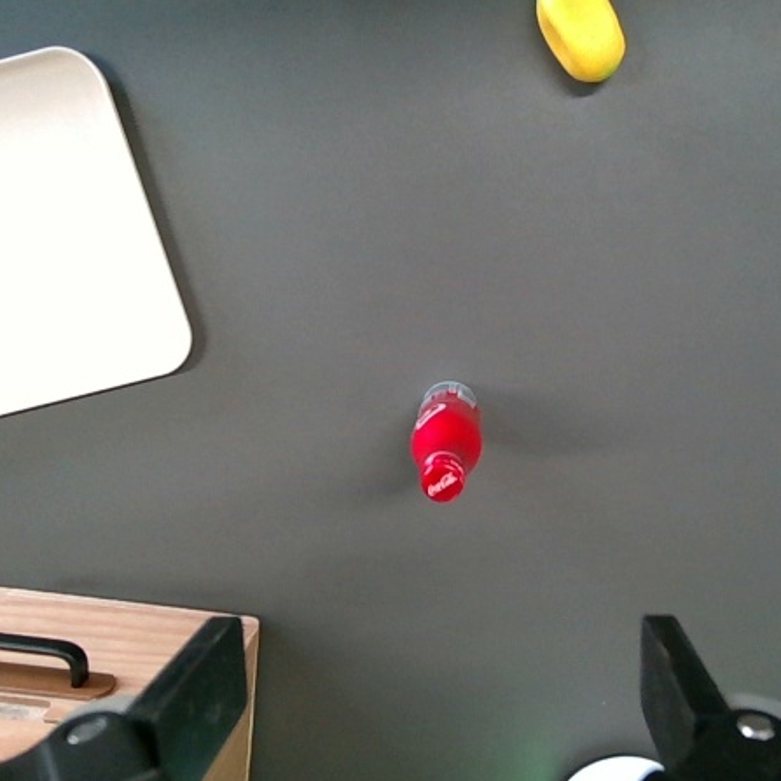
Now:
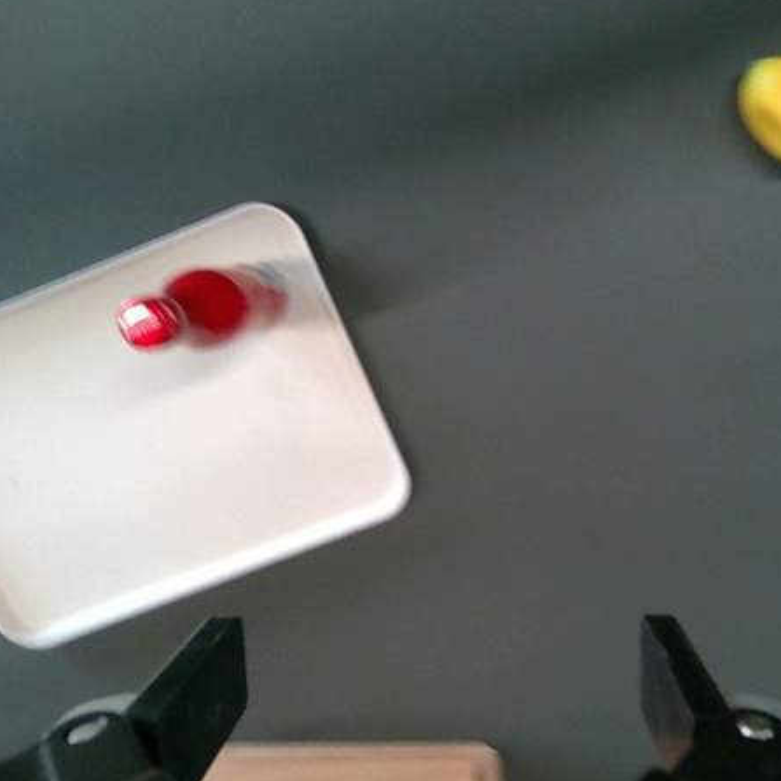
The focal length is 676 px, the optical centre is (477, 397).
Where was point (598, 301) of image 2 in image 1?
[388, 189]
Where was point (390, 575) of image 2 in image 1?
[171, 435]
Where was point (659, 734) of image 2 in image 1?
on the gripper
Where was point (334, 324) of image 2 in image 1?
[133, 178]
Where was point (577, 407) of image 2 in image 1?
[361, 291]
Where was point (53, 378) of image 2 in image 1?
out of view
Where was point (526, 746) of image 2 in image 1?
[294, 624]
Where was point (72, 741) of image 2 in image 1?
on the gripper
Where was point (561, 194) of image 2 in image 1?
[360, 79]
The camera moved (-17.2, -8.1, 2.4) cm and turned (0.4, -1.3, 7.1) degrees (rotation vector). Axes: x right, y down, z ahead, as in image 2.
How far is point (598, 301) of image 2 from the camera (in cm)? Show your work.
Same point in image 1: (388, 189)
Lens distortion: small
With the camera's turn undone = (388, 189) rotated by (-0.4, 1.3, -7.1) degrees = (379, 206)
Parallax in x = 379 − 598 = -219 px
Pixels from centre = 379 − 477 = -98 px
Depth = (focal length × move right − pixels from centre × move ahead) ÷ parallax = (676 × (-17.2) − (-98) × 2.4) ÷ (-219) = (-11627.2 − (-235.2)) ÷ (-219) = -11392 ÷ (-219) = 52.0 cm
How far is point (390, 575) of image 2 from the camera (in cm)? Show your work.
Same point in image 1: (171, 435)
Lens distortion: small
With the camera's turn undone = (171, 435) rotated by (-0.4, 1.3, -7.1) degrees = (196, 476)
Parallax in x = 196 − 390 = -194 px
Pixels from centre = 196 − 477 = -281 px
Depth = (focal length × move right − pixels from centre × move ahead) ÷ parallax = (676 × (-17.2) − (-281) × 2.4) ÷ (-194) = (-11627.2 − (-674.4)) ÷ (-194) = -10952.8 ÷ (-194) = 56.5 cm
